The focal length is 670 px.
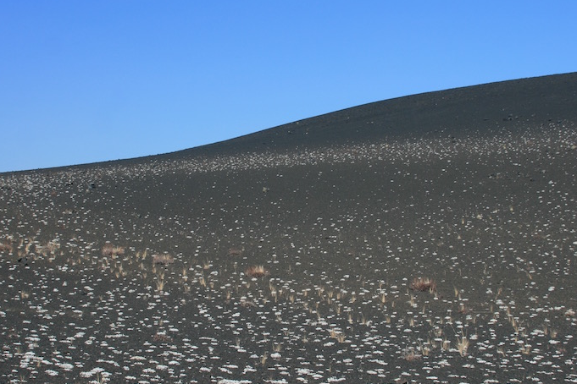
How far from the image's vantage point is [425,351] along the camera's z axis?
14.6 metres

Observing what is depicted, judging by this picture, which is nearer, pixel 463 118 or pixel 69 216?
pixel 69 216

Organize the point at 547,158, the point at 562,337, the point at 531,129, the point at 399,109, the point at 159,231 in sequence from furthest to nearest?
the point at 399,109, the point at 531,129, the point at 547,158, the point at 159,231, the point at 562,337

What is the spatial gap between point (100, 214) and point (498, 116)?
95.7 feet

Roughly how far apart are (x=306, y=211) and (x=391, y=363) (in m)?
17.3

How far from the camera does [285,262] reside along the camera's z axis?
78.4ft

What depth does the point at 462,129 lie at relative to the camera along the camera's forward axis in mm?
44955

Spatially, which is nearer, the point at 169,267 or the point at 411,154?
the point at 169,267

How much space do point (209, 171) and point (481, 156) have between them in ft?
52.0

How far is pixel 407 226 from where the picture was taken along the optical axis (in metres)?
28.1

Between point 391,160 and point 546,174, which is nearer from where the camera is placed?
point 546,174

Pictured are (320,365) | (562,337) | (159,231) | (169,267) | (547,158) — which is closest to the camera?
(320,365)

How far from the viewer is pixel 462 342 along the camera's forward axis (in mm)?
15245

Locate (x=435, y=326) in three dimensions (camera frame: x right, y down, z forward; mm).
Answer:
(3696, 3409, 16901)

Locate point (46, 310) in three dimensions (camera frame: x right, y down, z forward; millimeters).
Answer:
(-6083, 2988, 16795)

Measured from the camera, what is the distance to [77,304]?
17.9 meters

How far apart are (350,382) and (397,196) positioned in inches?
817

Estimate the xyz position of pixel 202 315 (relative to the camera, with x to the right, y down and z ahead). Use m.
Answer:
(-2.25, 3.23, 17.57)

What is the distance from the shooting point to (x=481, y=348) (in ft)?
49.1

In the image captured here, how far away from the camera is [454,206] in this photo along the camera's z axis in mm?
30092

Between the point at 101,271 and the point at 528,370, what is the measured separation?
13809 millimetres

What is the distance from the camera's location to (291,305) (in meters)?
18.9

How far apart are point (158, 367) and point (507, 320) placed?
9.42 meters
